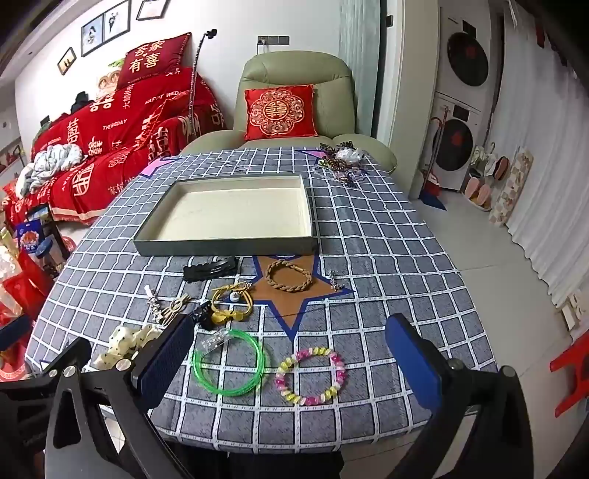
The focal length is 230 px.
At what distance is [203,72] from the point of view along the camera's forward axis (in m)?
1.35

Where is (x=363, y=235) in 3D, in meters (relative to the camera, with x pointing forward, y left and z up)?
(0.376, -0.130, 0.028)

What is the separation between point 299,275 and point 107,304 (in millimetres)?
302

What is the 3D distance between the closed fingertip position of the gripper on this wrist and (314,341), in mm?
134

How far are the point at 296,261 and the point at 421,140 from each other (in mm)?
1427

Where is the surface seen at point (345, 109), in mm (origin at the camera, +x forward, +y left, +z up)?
(1204, -360, 904)

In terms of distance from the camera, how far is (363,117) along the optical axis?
1255mm

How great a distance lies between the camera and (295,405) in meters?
0.19

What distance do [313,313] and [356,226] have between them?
0.648 feet

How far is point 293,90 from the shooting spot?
109.7 cm

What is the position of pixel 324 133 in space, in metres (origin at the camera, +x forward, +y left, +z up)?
(1.225, -0.216, 0.717)

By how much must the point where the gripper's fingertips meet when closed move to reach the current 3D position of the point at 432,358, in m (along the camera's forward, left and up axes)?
(-0.063, -0.054, -0.004)

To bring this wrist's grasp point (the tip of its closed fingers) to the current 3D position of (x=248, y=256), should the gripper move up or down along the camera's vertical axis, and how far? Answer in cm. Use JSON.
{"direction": "up", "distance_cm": 2.9}

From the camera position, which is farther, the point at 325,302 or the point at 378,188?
the point at 378,188

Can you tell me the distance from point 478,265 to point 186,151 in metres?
1.83

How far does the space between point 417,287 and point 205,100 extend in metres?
1.84

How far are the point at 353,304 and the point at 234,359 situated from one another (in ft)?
0.53

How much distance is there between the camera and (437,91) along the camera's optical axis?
1.08 m

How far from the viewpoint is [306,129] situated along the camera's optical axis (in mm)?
1129

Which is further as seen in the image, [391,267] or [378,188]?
[378,188]

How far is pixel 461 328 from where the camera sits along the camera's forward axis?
0.768ft

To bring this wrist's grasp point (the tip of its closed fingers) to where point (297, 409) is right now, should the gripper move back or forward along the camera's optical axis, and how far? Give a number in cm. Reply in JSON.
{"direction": "forward", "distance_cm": 5.7}

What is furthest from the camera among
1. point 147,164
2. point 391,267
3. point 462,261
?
point 462,261

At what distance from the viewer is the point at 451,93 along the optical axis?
1.07 metres

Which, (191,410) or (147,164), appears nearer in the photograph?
(191,410)

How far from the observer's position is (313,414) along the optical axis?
0.18 meters

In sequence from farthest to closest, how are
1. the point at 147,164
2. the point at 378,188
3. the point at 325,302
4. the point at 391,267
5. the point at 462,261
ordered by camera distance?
the point at 462,261 > the point at 147,164 > the point at 378,188 > the point at 391,267 > the point at 325,302
